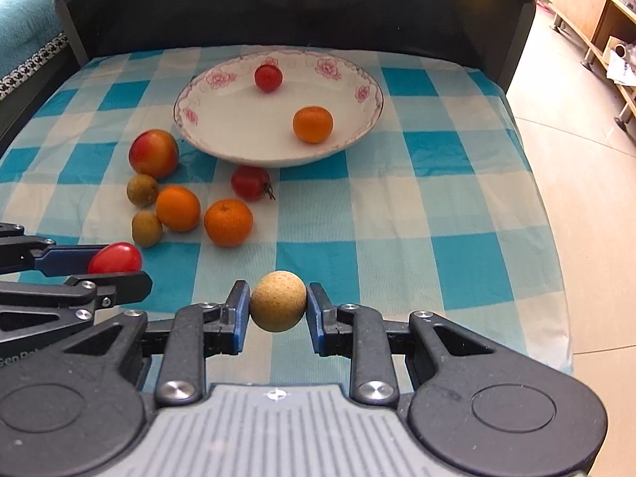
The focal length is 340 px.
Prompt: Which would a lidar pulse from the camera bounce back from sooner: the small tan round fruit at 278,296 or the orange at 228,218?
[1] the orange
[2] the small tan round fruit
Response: [2] the small tan round fruit

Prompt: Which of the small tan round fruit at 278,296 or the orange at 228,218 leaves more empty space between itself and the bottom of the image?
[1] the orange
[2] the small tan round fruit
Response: [1] the orange

